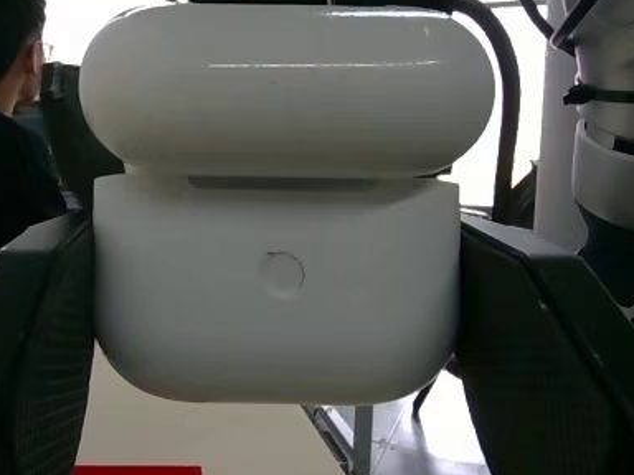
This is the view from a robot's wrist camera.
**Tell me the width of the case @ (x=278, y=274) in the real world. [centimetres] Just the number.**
4.9

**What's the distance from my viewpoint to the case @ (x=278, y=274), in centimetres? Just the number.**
8.6

